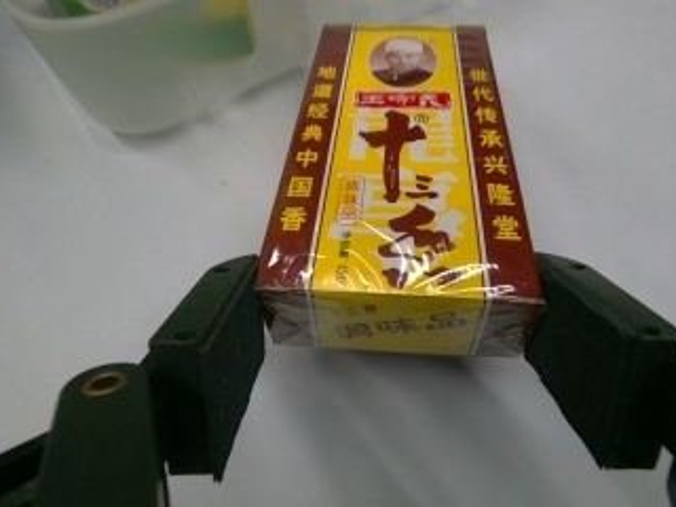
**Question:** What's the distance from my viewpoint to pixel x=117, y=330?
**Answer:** About 13.2cm.

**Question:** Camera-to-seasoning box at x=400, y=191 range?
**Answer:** About 9.4cm.

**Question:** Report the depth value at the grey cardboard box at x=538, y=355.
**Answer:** Grey cardboard box not found.

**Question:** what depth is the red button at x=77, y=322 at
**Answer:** Not in frame.

